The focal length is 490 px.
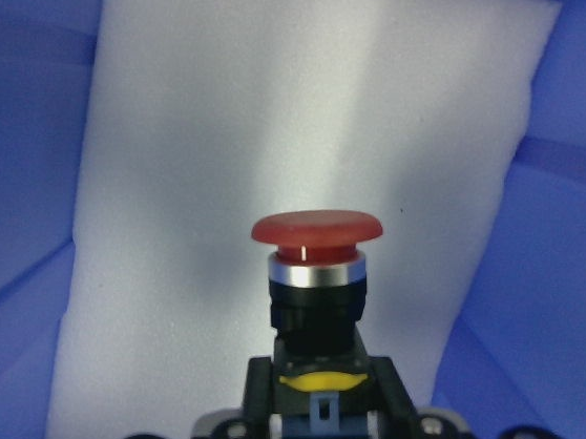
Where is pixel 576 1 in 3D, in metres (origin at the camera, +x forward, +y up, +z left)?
(0.185, 0.083, -0.107)

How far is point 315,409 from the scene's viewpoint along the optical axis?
0.137m

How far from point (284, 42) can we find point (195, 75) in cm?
3.8

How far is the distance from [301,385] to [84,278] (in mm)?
125

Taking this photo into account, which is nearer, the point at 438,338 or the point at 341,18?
the point at 341,18

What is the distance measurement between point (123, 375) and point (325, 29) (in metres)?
0.178

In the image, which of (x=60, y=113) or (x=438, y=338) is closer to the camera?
(x=60, y=113)

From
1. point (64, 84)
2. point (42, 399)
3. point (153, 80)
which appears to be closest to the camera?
point (64, 84)

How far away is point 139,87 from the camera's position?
0.647 ft

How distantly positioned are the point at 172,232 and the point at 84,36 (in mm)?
86

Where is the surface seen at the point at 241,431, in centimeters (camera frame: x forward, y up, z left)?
(11.3, -4.9, 1.2)

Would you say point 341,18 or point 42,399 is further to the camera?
point 42,399

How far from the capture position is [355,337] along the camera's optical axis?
0.502ft

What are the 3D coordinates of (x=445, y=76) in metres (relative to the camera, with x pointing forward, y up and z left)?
(0.201, 0.059, -0.063)

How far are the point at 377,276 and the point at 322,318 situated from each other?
0.280ft

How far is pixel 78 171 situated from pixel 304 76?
0.102 metres

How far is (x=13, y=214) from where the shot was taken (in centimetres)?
15.9

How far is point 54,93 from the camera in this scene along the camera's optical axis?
169mm

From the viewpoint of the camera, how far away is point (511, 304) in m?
0.194

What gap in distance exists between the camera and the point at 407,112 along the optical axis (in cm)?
20.5

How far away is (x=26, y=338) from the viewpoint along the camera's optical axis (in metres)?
0.188

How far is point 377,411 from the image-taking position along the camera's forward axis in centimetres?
13.9

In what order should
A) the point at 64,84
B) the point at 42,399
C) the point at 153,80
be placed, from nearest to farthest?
the point at 64,84 < the point at 153,80 < the point at 42,399
